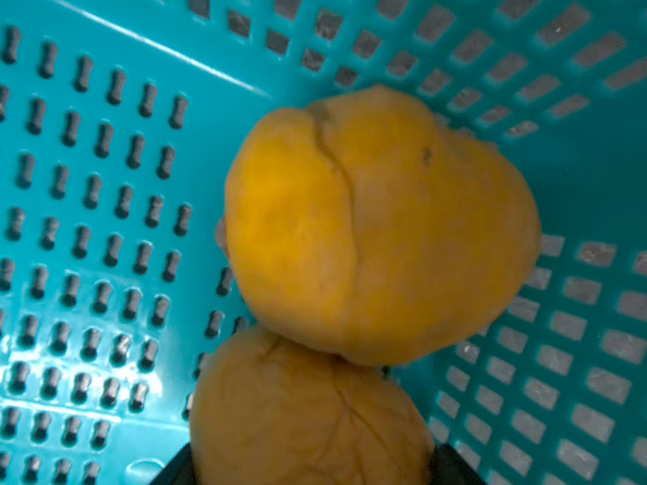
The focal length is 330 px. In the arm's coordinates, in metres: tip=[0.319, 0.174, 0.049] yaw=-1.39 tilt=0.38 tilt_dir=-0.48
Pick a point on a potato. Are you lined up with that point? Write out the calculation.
Potato: at (312, 424)
Spot straight below the gripper: (325, 458)
Error right in the image ≈ -0.007 m
Error up in the image ≈ 0.020 m
Image right, in the arm's axes = (cos(yaw), sin(yaw)) = (cos(-1.39), sin(-1.39)) = (0.180, -0.984)
Image up, in the arm's axes = (-sin(yaw), cos(yaw)) = (0.984, 0.180)
Move = error right × image right + error up × image up = -0.007 × (0.180, -0.984) + 0.020 × (0.984, 0.180) = (0.018, 0.010) m
Goal = tip + move = (0.319, 0.174) + (0.018, 0.010) = (0.337, 0.184) m
Distance to move = √(0.018² + 0.010²) = 0.021 m
Lined up (within 0.02 m)? 0.021 ≥ 0.02, so no
